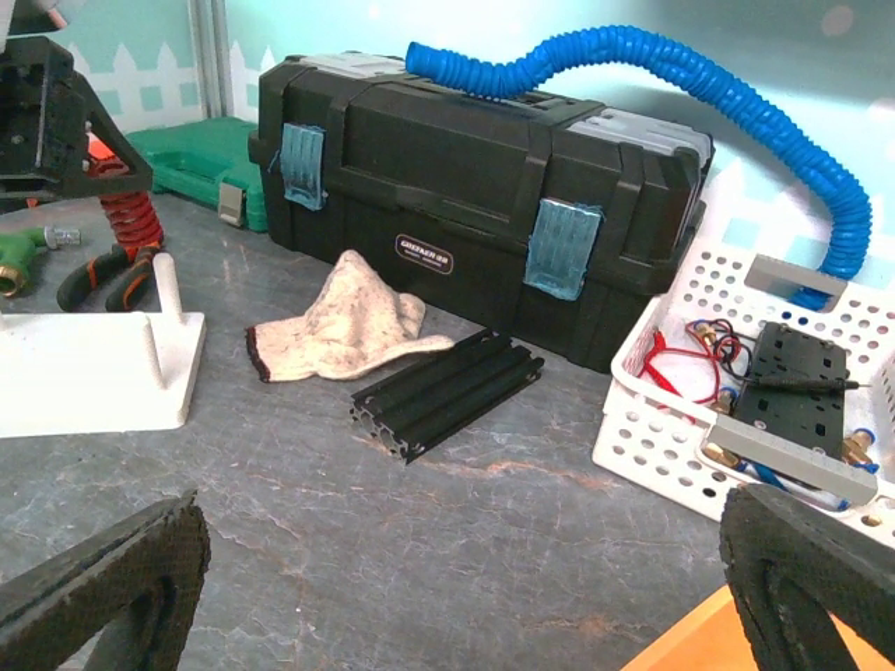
Estimate how far the black aluminium rail at (411, 411) sits to the left or right of the gripper tips. Measure in cm. Return JSON. Positive means right.
Answer: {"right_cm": -2.6}
What's the left-right separation from the fingertips to the white perforated basket at (653, 432) in cm? Return JSON. Use signs: + is right.
Answer: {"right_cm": 12.2}
How far in front of the tool tip does the white perforated basket at (653, 432) sit along the gripper's axis, ignoring sideways offset in cm? Return JSON.
Answer: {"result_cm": 19.6}
Should the jaws be shifted right to match up with the black toolbox at (536, 215)? Return JSON.
Answer: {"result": true}
I need the approach-axis distance from the fingertips to the black aluminium rail at (411, 411). Measure in cm. Return JSON.
Answer: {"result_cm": 22.6}
